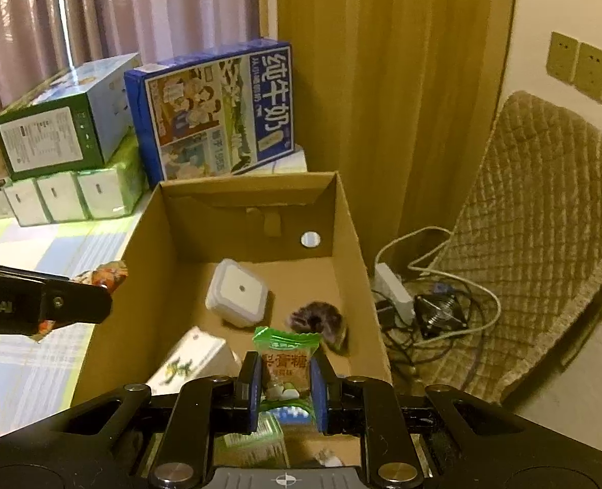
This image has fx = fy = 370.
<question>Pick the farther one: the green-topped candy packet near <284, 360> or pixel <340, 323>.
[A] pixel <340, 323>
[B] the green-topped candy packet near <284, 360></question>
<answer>A</answer>
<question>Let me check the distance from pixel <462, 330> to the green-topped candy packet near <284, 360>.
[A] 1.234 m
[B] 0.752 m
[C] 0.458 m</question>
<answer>B</answer>
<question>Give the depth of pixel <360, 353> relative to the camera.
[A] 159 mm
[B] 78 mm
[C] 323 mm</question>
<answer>C</answer>
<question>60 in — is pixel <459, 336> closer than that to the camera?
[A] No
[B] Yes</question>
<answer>B</answer>
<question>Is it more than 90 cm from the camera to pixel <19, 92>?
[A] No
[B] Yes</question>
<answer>B</answer>
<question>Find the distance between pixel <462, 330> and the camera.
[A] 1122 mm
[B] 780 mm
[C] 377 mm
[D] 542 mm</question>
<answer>B</answer>
